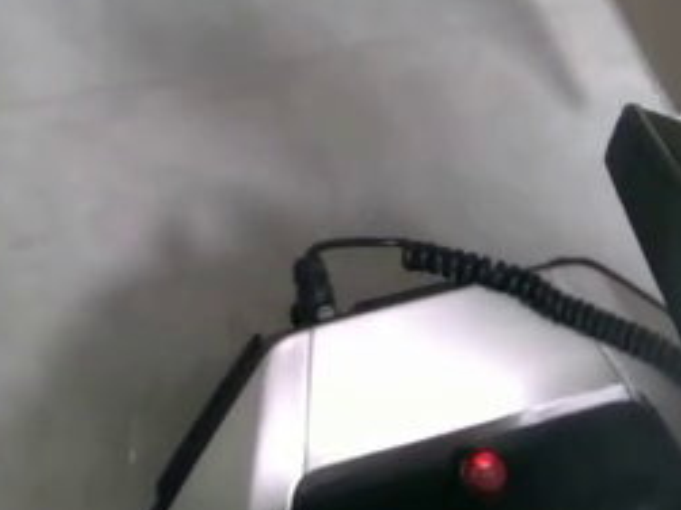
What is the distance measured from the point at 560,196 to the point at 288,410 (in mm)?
459

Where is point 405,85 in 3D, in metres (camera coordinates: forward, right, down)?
(0.899, 0.063, -0.172)

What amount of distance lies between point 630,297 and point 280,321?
1.026ft

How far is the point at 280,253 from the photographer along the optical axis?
831mm

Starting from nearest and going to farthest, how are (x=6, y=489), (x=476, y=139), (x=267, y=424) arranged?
(x=267, y=424) < (x=6, y=489) < (x=476, y=139)

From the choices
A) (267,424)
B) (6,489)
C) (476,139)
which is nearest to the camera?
(267,424)

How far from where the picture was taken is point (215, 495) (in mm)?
553

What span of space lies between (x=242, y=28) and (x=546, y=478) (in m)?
0.511

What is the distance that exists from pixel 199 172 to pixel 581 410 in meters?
0.402

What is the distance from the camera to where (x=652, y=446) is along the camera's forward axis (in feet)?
2.035

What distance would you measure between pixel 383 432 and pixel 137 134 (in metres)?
0.395

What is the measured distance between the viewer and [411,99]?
898 millimetres

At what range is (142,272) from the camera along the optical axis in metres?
0.793

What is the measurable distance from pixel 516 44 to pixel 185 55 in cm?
34.8

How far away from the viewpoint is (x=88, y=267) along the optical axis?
78.1 cm

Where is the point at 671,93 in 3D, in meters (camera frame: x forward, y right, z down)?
(0.824, 0.292, -0.146)

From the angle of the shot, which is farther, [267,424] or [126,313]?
[126,313]

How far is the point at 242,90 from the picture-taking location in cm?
85.6

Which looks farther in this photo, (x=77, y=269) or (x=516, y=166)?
(x=516, y=166)

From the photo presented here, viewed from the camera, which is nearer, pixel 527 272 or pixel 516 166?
pixel 527 272

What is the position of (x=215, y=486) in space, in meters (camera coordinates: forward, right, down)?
(0.554, -0.079, 0.143)

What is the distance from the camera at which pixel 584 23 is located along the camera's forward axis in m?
0.964

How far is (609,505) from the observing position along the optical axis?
60.5cm
